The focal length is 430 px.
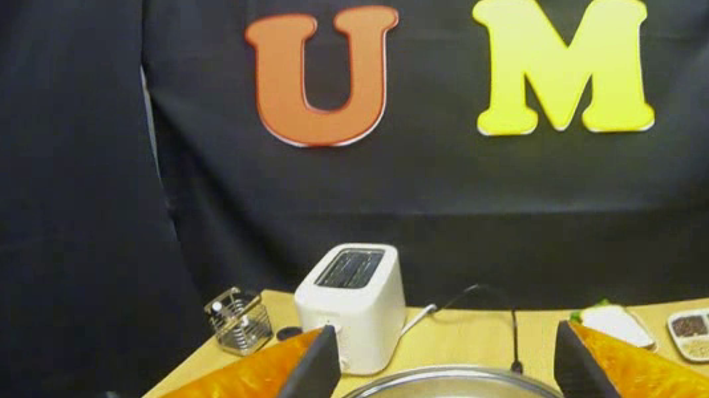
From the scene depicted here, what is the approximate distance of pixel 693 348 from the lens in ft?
1.46

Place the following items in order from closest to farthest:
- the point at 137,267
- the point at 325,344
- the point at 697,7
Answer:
the point at 325,344, the point at 697,7, the point at 137,267

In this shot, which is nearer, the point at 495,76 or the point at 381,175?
the point at 495,76

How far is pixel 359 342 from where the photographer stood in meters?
0.55

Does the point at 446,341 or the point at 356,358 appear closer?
the point at 356,358

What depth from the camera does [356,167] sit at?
0.79m

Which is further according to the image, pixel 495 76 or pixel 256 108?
pixel 256 108

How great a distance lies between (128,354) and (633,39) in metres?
1.25

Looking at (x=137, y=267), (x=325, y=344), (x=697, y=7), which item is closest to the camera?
(x=325, y=344)

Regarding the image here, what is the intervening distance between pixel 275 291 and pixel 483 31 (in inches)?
29.02

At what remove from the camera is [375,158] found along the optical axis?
0.77 meters

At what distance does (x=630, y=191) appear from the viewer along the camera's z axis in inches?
26.02

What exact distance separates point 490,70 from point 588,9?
0.749 ft

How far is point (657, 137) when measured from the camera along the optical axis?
622 mm

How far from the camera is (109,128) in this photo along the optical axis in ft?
2.46

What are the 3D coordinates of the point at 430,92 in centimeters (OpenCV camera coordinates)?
(13.1, -21.3, 71.5)

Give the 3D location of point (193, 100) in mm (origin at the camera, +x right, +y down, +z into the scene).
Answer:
(-349, -221, 830)

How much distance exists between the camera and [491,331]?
2.135 ft

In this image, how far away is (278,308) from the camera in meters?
0.80

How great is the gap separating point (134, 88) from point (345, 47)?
1.515ft

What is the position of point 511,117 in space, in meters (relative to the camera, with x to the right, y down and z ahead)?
(0.273, -0.162, 0.692)

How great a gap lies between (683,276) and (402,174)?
636 mm

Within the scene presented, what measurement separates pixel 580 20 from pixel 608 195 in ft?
1.23
